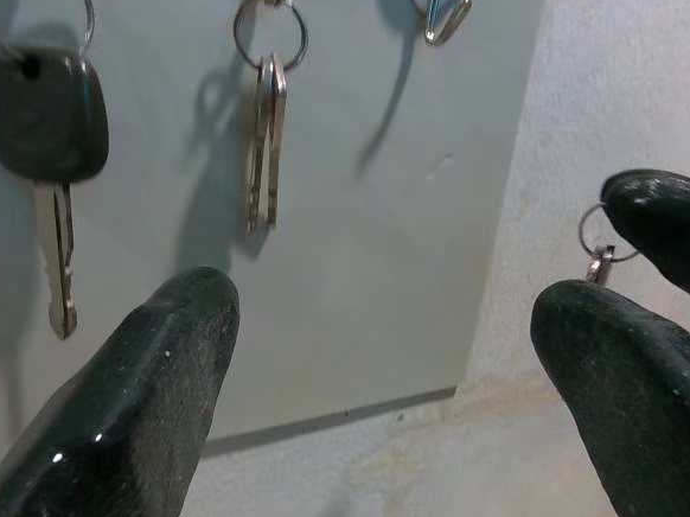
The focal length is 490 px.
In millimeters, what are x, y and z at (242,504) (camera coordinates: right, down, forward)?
(-47, 113, 223)

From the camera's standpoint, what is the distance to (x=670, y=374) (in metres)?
0.065

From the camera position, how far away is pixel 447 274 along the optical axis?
23.1 centimetres

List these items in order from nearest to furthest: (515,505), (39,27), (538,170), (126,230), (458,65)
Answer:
(39,27), (126,230), (458,65), (538,170), (515,505)

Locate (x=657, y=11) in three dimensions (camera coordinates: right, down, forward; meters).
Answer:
(0.161, -0.128, 0.244)

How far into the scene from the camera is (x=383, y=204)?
0.652 ft

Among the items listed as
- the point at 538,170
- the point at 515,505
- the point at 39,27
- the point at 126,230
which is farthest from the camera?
the point at 515,505

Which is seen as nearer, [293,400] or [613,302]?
[613,302]

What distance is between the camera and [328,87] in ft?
0.561

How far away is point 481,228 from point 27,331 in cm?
18.7

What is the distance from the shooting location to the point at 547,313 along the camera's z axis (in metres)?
0.097

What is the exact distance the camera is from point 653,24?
0.804 feet

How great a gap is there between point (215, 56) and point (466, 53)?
102 mm

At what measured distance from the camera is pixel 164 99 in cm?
14.8

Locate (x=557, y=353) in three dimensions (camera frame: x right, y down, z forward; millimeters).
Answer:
(41, 19, 93)

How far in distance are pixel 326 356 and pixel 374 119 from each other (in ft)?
0.336

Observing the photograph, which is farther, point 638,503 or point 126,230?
point 126,230

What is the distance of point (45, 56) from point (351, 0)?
0.096m

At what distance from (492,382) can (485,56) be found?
0.178 meters

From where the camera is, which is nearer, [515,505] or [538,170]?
[538,170]

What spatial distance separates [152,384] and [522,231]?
221 mm

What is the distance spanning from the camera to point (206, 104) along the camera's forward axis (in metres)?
0.154

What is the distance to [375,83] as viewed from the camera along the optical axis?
17.9 cm
